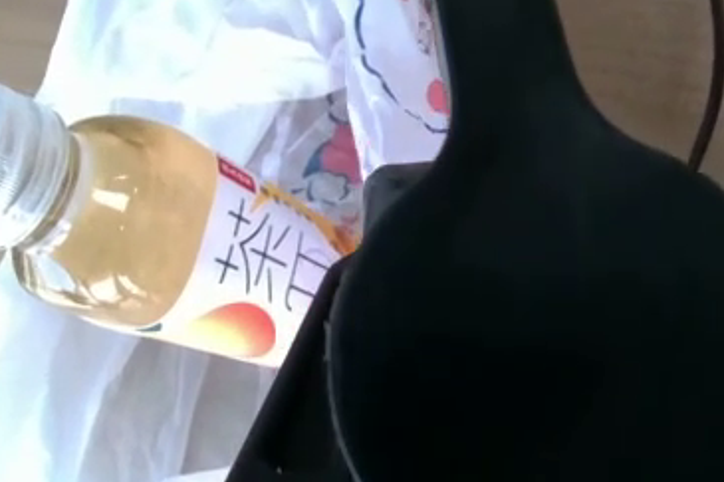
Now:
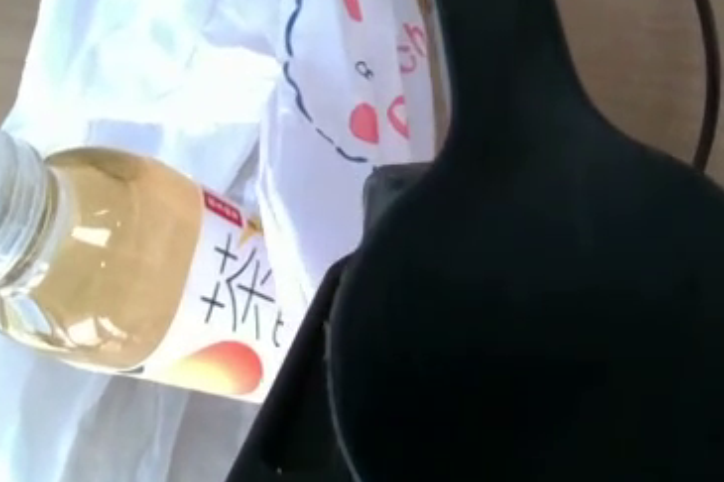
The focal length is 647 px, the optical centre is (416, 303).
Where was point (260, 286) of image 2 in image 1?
[273, 250]
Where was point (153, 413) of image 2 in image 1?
[175, 379]
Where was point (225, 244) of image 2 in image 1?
[238, 209]
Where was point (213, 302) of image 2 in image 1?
[227, 264]
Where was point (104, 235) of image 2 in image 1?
[123, 198]
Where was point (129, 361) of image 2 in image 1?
[148, 319]
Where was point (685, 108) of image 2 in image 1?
[693, 79]
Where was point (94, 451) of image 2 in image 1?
[117, 418]
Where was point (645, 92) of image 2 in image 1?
[654, 64]
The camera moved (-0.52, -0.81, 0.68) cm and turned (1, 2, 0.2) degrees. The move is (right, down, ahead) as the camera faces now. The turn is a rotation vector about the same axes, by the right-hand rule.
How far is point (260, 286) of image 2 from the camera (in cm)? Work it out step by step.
In image 1: (273, 250)
Lens distortion: small
With the camera's turn undone = (273, 250) rotated by (-1, -2, -0.2) degrees = (249, 261)
Parallax in y = 261 - 286 = -25 px
Pixels from centre = 261 - 303 = -42 px
Depth = (focal length · move down - pixels from centre · move ahead) / parallax = (647 · (-0.81) - (-42) · 0.68) / (-25) = (-524.07 - (-28.56)) / (-25) = -495.51 / (-25) = 19.8 cm
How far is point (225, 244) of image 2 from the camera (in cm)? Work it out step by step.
In image 1: (238, 209)
Lens distortion: small
With the camera's turn undone = (238, 209) rotated by (-1, -2, -0.2) degrees = (214, 220)
Parallax in y = 220 - 244 = -24 px
Pixels from centre = 220 - 303 = -83 px
Depth = (focal length · move down - pixels from centre · move ahead) / parallax = (647 · (-0.81) - (-83) · 0.68) / (-24) = (-524.07 - (-56.44)) / (-24) = -467.63 / (-24) = 19.5 cm
